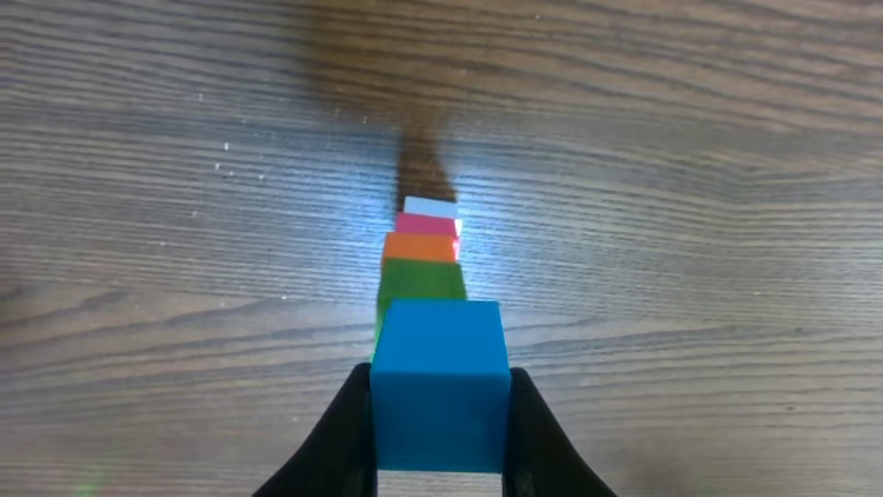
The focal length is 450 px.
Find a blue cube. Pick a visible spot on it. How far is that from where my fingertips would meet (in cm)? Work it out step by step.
Where the fingertips would meet: at (441, 392), depth ~ 9.9 cm
Blue cube: at (439, 370), depth ~ 8.3 cm
Forward = object depth - fingertip depth = 8.3 - 9.9 = -1.6 cm
Right of the fingertips ~ 0.0 cm
Down from the fingertips ~ -0.9 cm
Straight-line distance = sqrt(forward**2 + right**2 + down**2) = sqrt((-1.6)**2 + 0.0**2 + (-0.9)**2) = 1.8 cm
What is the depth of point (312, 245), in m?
0.230
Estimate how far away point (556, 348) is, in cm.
26.2
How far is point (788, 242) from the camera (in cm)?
24.4
